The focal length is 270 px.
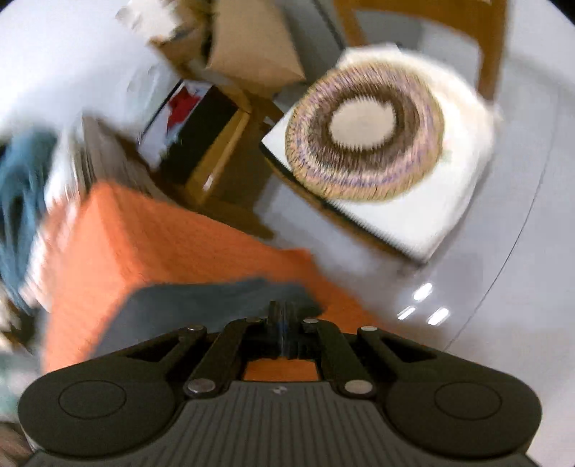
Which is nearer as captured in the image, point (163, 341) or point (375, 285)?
point (163, 341)

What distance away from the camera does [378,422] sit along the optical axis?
4.3 centimetres

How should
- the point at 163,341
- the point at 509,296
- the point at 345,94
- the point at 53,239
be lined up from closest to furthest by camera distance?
the point at 163,341, the point at 53,239, the point at 345,94, the point at 509,296

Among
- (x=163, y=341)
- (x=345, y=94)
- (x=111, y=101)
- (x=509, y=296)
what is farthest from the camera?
(x=111, y=101)

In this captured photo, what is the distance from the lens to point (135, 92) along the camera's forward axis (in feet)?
2.432

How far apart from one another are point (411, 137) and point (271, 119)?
46.9 centimetres

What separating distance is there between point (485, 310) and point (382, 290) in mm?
353

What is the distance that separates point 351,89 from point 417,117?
167 mm

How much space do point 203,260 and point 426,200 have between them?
0.358 metres

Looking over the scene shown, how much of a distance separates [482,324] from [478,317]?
1.12 inches

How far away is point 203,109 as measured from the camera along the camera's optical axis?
636 mm

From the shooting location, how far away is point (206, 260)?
32.6cm

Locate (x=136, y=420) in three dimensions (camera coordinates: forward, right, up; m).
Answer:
(0.039, -0.030, -0.036)

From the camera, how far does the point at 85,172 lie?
0.319 metres

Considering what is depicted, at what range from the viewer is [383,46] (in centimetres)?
46.4

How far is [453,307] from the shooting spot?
0.679 m

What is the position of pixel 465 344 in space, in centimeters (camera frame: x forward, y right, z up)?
(63.2, 55.4, -30.5)

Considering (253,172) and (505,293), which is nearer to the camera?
(505,293)

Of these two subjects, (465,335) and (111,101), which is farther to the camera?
(111,101)

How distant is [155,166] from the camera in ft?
2.159

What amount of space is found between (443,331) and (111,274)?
83.5 centimetres

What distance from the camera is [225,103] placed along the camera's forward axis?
0.665 m

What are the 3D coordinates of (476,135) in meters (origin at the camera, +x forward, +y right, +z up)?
(0.363, 0.352, 0.197)
